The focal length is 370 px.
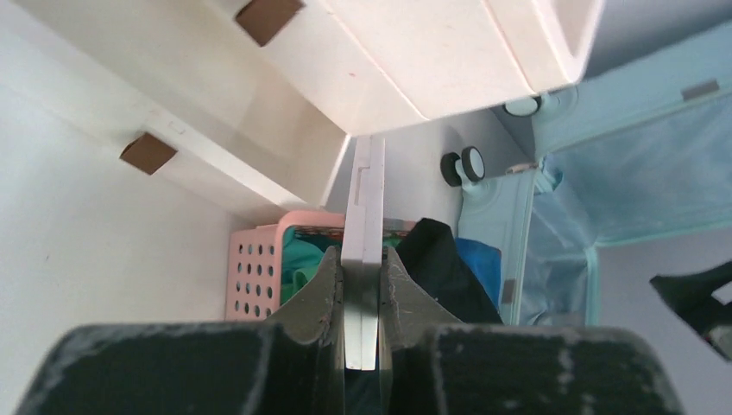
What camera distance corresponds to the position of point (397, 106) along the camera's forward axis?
26.6cm

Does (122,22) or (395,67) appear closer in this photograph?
(395,67)

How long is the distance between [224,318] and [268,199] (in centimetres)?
11.6

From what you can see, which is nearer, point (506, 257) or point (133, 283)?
point (133, 283)

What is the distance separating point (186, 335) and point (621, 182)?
2.424 feet

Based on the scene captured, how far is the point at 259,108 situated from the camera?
1.125ft

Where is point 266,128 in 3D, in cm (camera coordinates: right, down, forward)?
(-9.5, -7.6, 34.8)

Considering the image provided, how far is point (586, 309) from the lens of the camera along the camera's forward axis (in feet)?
2.508

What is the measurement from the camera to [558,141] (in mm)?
540

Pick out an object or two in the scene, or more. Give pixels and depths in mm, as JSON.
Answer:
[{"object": "thin white card", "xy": [364, 207], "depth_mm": 133}]

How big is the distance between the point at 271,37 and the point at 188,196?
146 mm

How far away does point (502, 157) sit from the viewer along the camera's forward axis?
29.71 inches

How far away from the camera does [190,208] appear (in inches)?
11.50

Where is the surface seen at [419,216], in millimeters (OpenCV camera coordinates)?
(72, 11, 524)

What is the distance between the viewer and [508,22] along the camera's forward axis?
185 millimetres

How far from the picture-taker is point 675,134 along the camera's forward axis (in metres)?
0.516

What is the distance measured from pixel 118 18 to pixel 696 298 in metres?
0.704
